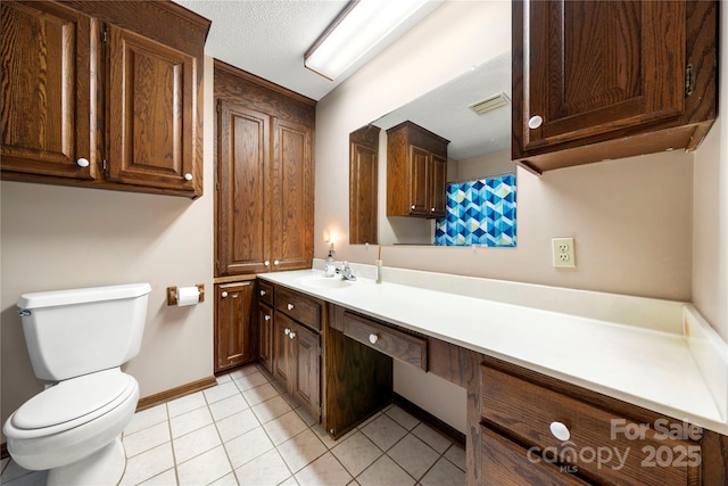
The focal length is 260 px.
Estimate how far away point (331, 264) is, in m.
2.115
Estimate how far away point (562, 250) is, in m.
1.023
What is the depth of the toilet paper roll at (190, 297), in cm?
173.3
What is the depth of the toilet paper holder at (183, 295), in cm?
173.1
